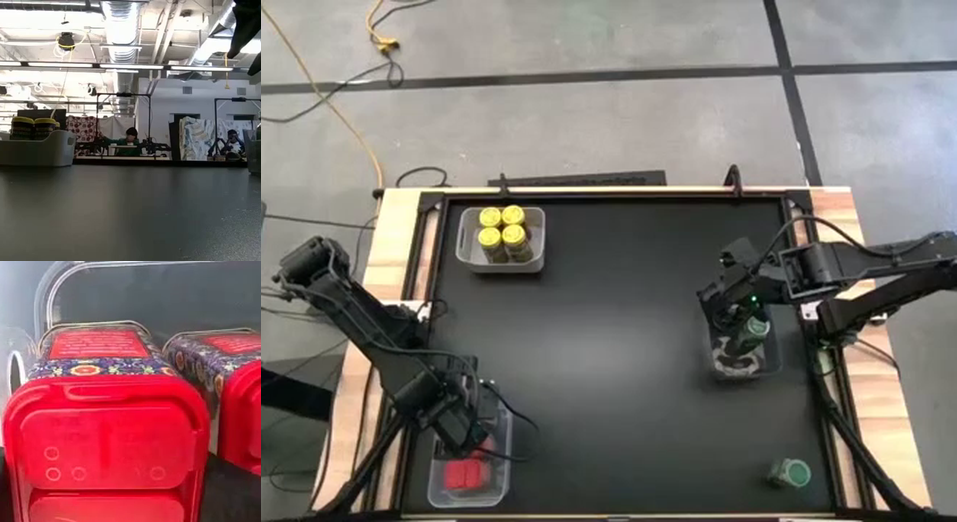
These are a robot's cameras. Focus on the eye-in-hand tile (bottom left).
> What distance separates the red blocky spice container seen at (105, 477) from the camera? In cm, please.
8.8 centimeters
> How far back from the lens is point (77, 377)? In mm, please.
87 millimeters
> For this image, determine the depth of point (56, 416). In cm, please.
8.2 centimeters
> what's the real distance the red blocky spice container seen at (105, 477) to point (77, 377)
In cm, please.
2.5 centimeters
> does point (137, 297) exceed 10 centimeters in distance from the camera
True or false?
true
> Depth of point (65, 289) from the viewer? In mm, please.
167 millimeters
